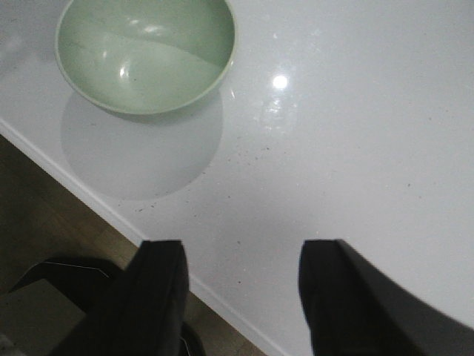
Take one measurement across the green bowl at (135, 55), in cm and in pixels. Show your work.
True span: about 12.6 cm
Opposite edges: (56, 57), (231, 57)
Apparent span = 231 - 56 = 175 px
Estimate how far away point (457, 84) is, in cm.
34.0
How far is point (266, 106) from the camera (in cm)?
32.5
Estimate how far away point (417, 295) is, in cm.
28.0
